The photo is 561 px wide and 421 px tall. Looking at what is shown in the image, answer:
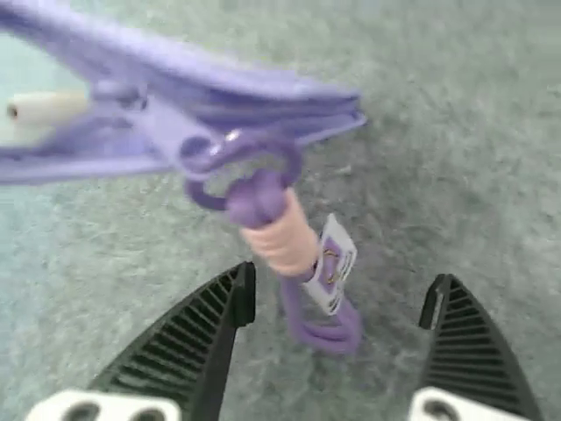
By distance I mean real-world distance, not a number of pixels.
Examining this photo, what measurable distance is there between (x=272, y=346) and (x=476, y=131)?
16.9 centimetres

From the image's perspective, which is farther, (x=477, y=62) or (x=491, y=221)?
(x=477, y=62)

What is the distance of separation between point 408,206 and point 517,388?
15.2 centimetres

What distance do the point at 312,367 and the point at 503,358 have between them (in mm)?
127

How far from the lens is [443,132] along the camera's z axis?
23.7cm

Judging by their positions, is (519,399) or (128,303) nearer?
(519,399)

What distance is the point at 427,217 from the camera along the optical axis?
21.8 centimetres

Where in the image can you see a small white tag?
(332, 262)

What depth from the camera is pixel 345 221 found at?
22.7cm

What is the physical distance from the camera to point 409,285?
20.4 centimetres

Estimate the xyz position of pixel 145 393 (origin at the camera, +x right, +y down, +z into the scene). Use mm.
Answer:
(-28, 36, 79)

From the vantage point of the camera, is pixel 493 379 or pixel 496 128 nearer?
pixel 493 379

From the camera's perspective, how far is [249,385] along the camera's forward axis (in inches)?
7.95

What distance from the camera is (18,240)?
279 mm

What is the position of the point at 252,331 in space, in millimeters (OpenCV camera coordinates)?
(-20, 65, 213)

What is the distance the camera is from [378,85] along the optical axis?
10.34 inches

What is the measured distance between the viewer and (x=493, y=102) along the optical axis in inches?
9.36

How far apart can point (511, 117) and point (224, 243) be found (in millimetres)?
184
